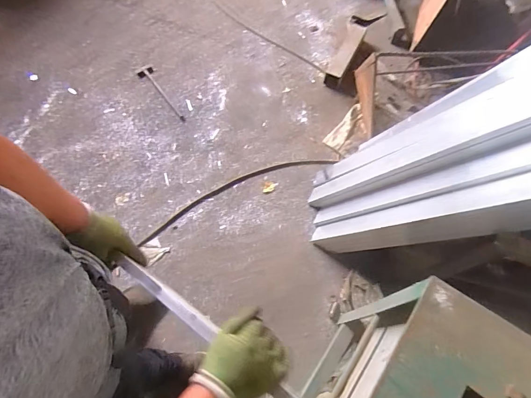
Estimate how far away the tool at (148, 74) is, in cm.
183.6
